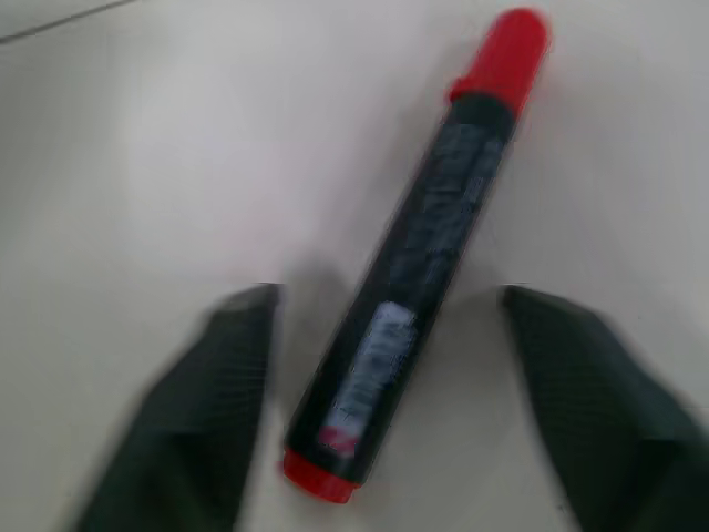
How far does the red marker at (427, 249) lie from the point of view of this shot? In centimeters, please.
approx. 9.4 cm
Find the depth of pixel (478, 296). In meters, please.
approx. 0.105 m
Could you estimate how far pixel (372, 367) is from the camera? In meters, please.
approx. 0.086 m
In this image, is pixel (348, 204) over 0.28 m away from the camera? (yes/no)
no
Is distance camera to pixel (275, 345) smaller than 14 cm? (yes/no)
yes
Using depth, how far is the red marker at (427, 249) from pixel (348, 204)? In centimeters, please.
approx. 2.9 cm
